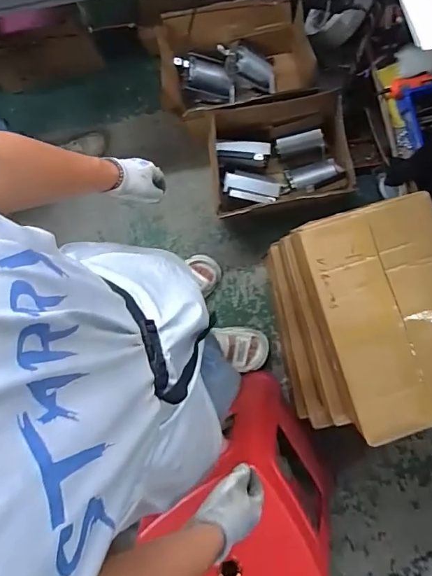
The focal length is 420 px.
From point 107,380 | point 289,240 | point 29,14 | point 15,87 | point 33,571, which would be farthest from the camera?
point 15,87

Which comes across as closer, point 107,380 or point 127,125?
point 107,380

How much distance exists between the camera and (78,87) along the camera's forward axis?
55.44 inches

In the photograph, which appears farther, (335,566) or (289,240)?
(335,566)

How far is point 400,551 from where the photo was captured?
143.6cm

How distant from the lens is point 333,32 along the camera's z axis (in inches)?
45.25

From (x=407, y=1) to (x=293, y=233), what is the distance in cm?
52.7

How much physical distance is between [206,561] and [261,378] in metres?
0.840

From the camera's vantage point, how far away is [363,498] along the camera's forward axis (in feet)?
4.718

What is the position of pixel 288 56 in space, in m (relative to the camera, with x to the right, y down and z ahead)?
(0.255, -0.820, 1.329)

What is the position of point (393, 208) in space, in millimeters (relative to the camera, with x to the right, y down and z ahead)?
(360, -164, 809)

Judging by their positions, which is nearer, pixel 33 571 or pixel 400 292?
pixel 33 571

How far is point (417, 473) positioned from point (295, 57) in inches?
54.74

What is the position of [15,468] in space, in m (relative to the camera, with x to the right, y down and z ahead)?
(-0.110, 0.093, 0.277)

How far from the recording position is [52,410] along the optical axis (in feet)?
1.062

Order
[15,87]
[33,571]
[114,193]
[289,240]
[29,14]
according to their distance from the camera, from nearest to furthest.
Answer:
[33,571]
[114,193]
[289,240]
[29,14]
[15,87]

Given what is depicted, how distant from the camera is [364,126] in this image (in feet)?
4.241

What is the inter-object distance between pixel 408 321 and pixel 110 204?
40.72 inches

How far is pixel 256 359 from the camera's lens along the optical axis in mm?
1404

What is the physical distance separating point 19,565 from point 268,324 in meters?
1.189

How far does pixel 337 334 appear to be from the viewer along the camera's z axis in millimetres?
832

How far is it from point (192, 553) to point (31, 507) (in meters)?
0.328

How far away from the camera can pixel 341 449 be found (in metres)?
1.483
